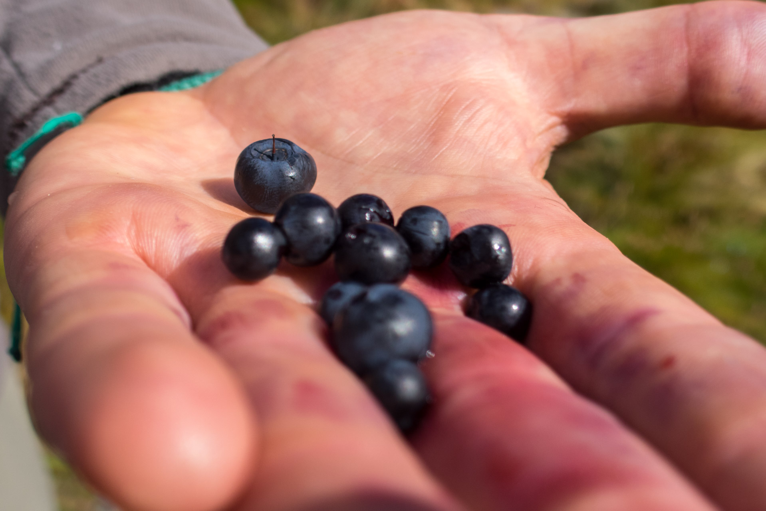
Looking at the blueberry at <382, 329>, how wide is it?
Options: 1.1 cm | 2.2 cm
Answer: 1.1 cm
